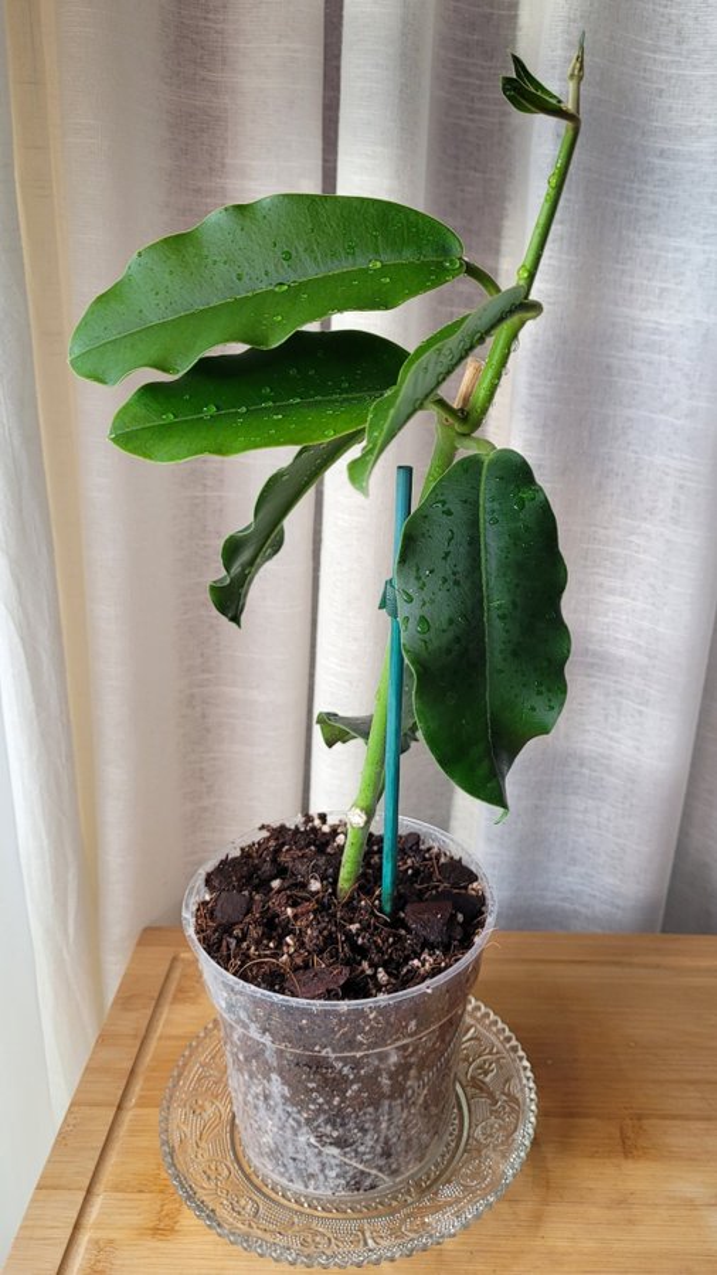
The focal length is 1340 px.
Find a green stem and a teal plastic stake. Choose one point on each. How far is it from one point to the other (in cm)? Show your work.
Green stem: pixel (444, 458), depth ≈ 53.9 cm
Teal plastic stake: pixel (394, 711), depth ≈ 55.4 cm
Gap across the image ≈ 10.5 cm
Depth gap = 55.4 − 53.9 = 1.5 cm
Distance = √(gap across the image² + depth gap²) = √(10.5² + 1.5²) = 10.6 cm
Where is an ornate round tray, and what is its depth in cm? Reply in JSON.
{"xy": [353, 1217], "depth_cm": 56.9}
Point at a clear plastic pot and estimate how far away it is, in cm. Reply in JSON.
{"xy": [342, 1066], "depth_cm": 54.9}
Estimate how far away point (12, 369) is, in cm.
62.3
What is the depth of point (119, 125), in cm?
63.7
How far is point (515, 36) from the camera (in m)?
0.668
